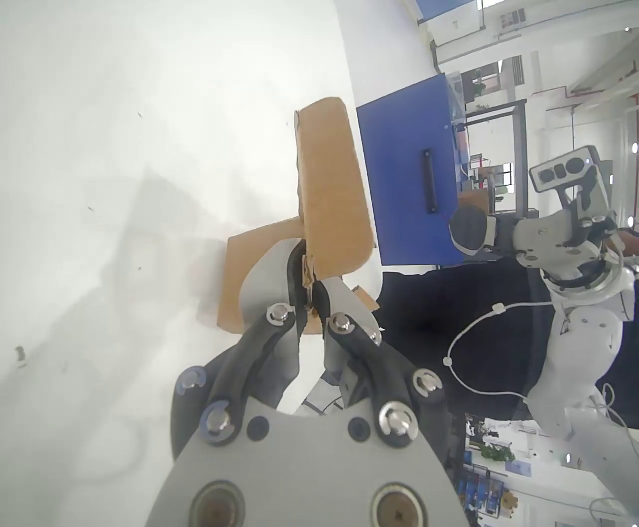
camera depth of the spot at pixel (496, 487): 4.63 metres
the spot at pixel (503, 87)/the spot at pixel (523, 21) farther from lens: The spot at pixel (503, 87)
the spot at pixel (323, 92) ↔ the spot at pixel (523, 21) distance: 6.31 metres
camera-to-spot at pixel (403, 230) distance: 0.57 metres
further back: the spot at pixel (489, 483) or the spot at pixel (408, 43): The spot at pixel (489, 483)
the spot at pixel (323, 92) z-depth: 0.36 metres
